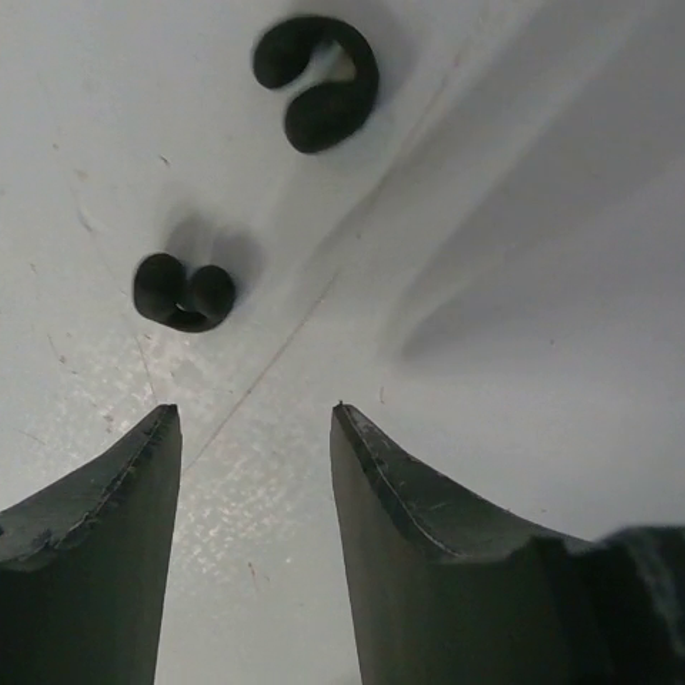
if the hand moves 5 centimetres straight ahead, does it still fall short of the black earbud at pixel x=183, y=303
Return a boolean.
False
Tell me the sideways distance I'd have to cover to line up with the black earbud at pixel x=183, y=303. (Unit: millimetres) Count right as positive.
-19
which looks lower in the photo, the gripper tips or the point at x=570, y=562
The point at x=570, y=562
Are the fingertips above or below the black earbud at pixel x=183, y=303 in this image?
Below
